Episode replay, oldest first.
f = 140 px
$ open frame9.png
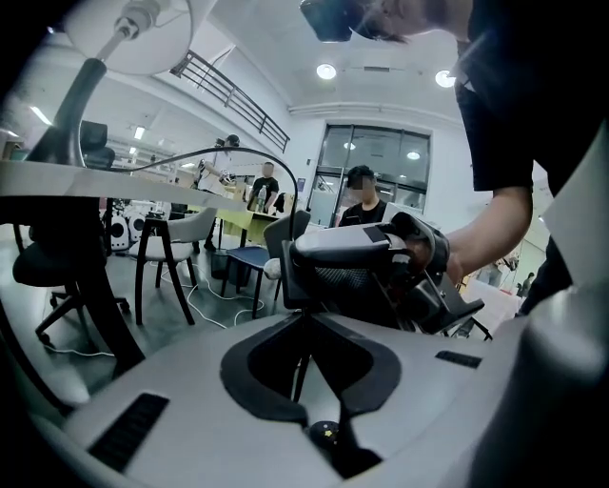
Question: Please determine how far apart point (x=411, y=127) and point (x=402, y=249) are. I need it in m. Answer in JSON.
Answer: {"estimate_m": 5.42}

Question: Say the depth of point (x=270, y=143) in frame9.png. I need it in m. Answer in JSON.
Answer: {"estimate_m": 3.69}

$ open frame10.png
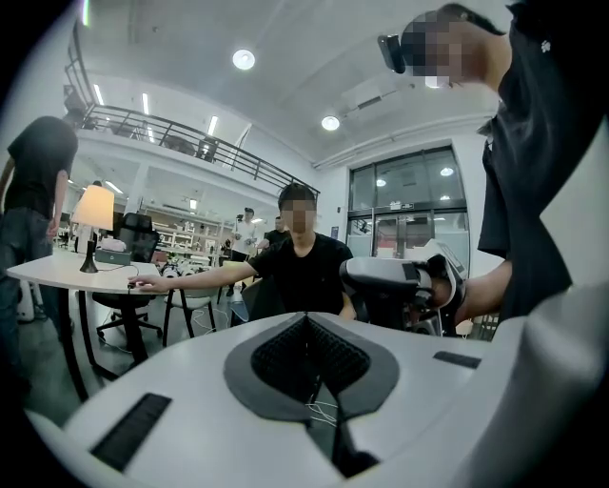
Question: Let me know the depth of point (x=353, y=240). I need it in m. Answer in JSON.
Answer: {"estimate_m": 4.45}

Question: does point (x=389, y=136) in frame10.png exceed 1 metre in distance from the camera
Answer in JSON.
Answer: {"estimate": true}

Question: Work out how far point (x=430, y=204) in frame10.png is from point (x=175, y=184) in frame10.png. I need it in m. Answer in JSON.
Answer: {"estimate_m": 6.49}

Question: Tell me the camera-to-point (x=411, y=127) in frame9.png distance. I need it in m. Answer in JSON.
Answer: {"estimate_m": 2.97}

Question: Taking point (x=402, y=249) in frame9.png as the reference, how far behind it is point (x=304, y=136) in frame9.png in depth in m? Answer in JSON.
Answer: {"estimate_m": 4.10}

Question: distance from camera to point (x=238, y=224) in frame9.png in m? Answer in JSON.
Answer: {"estimate_m": 1.11}

